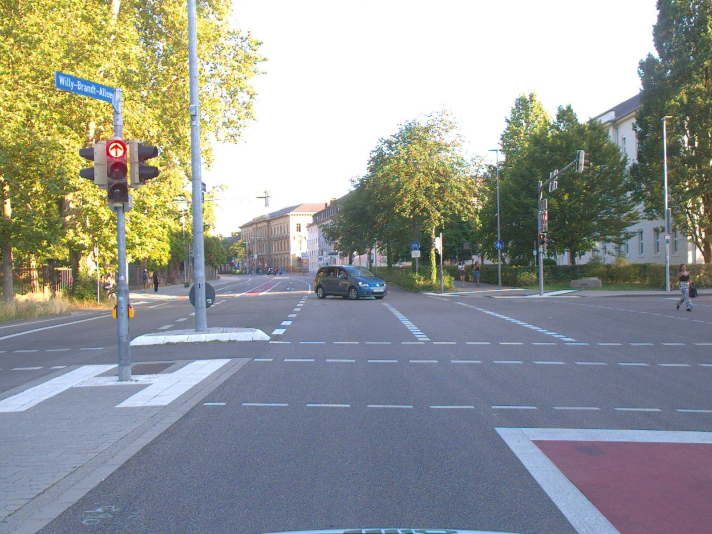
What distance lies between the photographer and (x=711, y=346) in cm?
1430

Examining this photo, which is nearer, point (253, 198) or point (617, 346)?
point (617, 346)

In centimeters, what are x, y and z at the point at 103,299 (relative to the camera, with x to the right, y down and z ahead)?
(-1300, 160, 3707)

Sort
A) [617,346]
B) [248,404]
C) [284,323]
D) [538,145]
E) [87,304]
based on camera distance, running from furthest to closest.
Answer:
1. [538,145]
2. [87,304]
3. [284,323]
4. [617,346]
5. [248,404]

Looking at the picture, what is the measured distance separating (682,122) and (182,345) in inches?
1345

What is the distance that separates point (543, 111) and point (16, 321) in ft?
137

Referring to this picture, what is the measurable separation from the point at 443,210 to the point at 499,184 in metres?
13.5

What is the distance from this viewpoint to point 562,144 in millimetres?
47772

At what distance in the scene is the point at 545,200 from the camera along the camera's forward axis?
44.5m

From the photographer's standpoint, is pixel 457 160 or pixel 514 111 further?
pixel 514 111

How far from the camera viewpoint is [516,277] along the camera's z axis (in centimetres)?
4498

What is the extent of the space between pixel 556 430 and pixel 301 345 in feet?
26.2

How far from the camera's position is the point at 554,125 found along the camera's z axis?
48.0 metres

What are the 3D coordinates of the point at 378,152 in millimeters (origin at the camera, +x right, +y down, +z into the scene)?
(1558, -7644, 50226)

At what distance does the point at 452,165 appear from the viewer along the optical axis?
4458cm

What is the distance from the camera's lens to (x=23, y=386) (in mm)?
10151

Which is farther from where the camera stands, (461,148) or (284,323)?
(461,148)

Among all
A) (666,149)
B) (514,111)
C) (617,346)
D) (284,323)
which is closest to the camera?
(617,346)

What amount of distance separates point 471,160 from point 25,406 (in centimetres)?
3586

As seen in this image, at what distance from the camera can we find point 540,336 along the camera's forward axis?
16351 mm

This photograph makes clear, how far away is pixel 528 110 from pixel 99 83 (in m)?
49.6

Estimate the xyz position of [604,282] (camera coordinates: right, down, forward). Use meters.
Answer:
(14.83, 0.91, 42.80)

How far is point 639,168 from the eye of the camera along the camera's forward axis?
44021 millimetres
